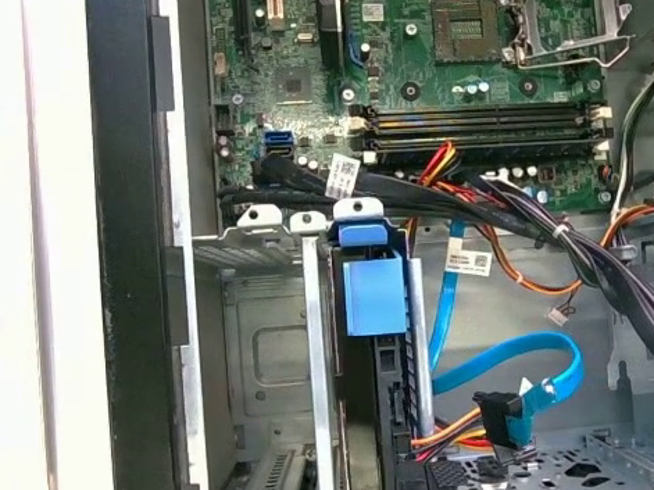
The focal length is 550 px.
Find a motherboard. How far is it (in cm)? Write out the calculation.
Position in the image: (368, 47)
Opposite edges: (211, 72), (601, 72)
Span in the image = 601 − 211 = 390 px
Real span ≈ 24.2 cm
Depth = focal length × real span / span in the image = 550 × 24.2 / 390 = 34.1 cm
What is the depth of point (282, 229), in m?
0.196
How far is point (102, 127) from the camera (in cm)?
16.9
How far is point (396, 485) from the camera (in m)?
0.186
